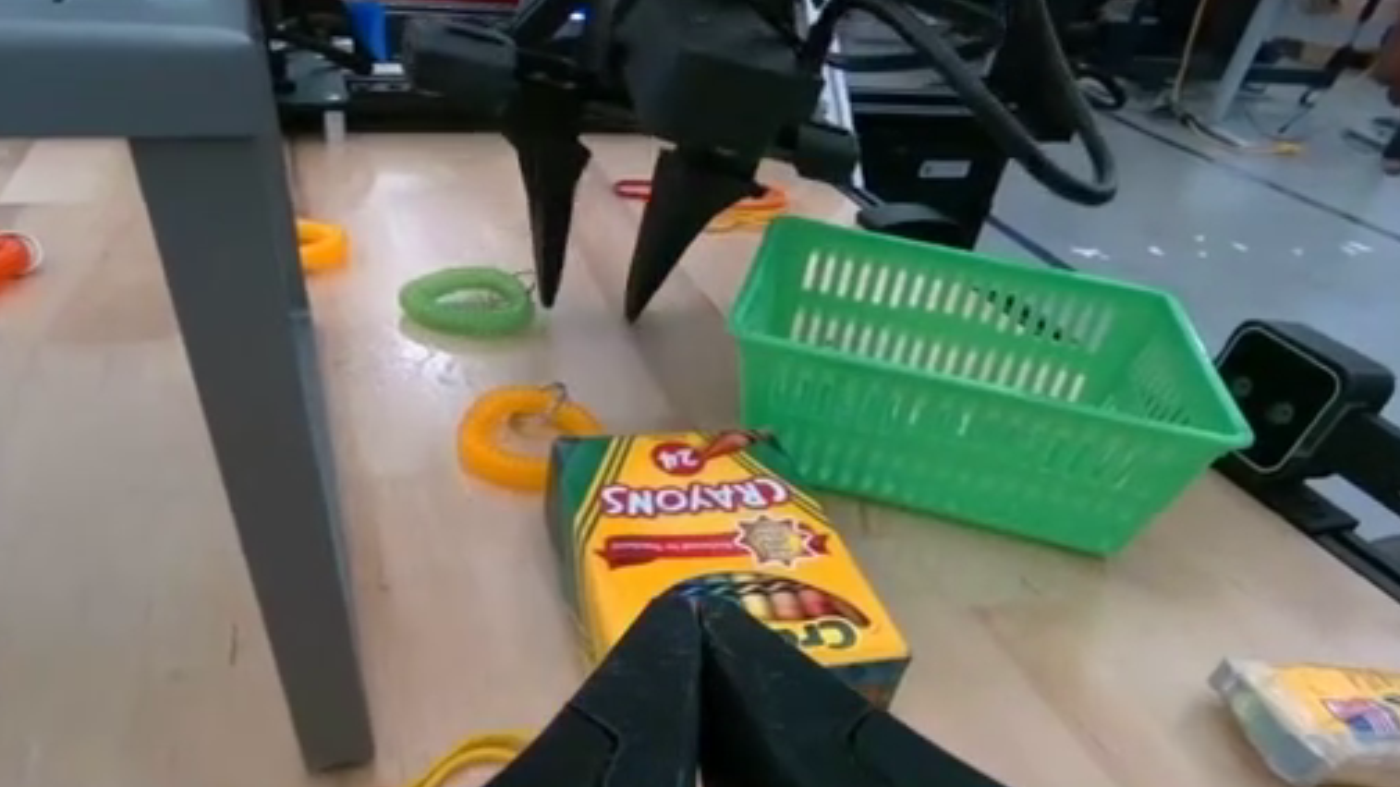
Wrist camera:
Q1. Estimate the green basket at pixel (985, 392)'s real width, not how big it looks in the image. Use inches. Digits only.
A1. 5.6

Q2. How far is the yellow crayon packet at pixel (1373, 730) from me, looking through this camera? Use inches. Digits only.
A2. 8.4

